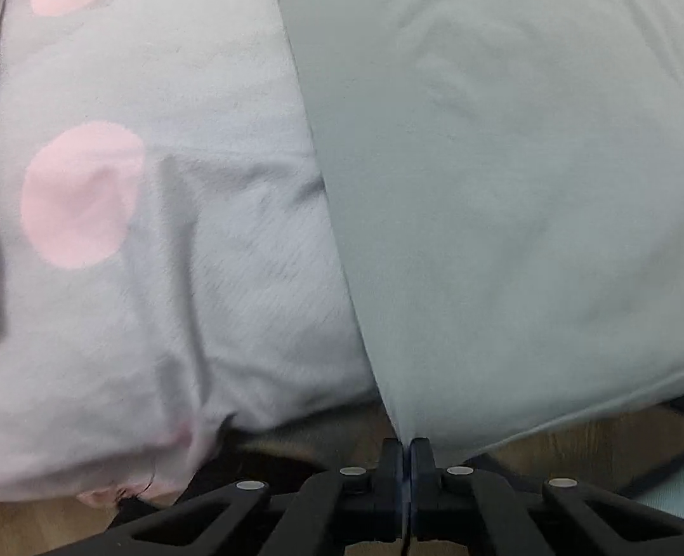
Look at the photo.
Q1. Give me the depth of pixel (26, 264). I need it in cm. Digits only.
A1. 17.6

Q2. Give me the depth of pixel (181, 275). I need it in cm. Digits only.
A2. 17.6

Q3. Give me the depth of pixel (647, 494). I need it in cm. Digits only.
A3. 17.2

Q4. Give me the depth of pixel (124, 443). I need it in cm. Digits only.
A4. 17.9

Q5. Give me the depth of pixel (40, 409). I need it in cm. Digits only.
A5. 17.2

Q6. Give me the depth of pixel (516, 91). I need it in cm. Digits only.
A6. 18.6

